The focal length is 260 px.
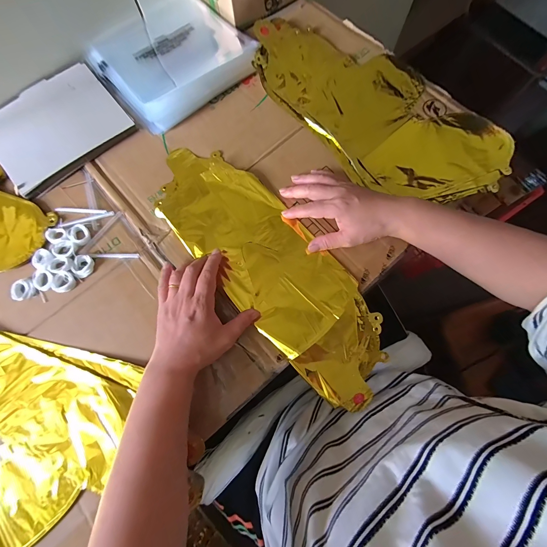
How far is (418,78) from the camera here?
447 millimetres

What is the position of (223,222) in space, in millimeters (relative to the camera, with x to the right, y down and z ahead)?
(-73, -73, 382)

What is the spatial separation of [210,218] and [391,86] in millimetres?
371

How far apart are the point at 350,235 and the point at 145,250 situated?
28.4 cm

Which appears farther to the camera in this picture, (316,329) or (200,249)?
(200,249)

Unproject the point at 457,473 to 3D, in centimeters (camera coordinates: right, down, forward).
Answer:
(14.2, 15.4, 20.2)

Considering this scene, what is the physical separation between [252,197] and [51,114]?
36.8 cm

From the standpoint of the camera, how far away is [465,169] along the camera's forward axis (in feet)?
1.292

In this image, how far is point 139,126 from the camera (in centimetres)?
42.8

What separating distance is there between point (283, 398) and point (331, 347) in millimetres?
189

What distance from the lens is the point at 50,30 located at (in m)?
0.509

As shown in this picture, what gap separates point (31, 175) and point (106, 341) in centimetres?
28.5

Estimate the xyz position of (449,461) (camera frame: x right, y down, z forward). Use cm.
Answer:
(14.1, 15.0, 21.1)

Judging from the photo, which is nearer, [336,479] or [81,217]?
[336,479]

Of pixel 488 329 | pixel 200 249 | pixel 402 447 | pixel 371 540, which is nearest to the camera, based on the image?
pixel 371 540

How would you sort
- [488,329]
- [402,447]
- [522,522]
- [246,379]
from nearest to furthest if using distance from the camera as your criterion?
[522,522] < [402,447] < [246,379] < [488,329]

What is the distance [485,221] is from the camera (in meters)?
0.299

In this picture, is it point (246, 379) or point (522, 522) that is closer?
point (522, 522)

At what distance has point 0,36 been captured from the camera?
0.460 metres

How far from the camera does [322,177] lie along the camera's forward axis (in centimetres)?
36.5

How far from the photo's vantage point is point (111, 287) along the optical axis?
1.194 feet

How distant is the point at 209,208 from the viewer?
384mm

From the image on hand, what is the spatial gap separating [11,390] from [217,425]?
0.264 m
